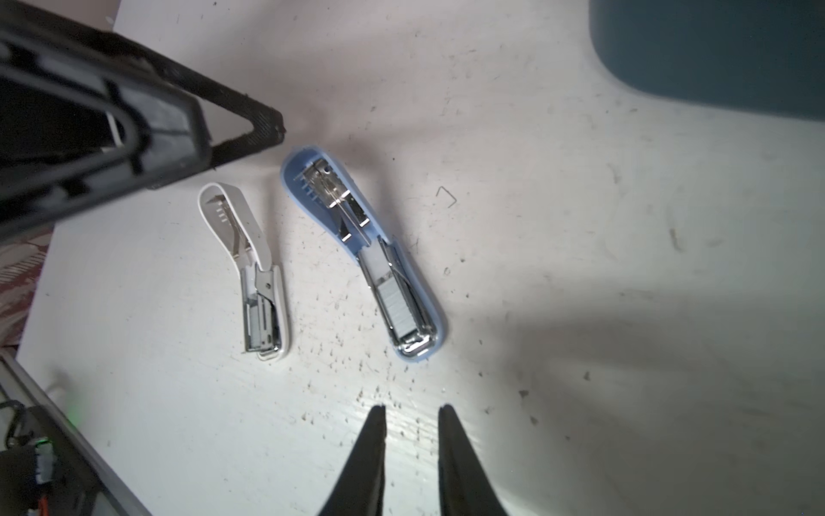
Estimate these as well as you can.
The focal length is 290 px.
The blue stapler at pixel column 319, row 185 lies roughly 0.101 m from the fingertips.
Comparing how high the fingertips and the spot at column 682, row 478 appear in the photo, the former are higher.
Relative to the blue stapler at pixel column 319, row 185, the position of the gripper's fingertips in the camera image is lower.
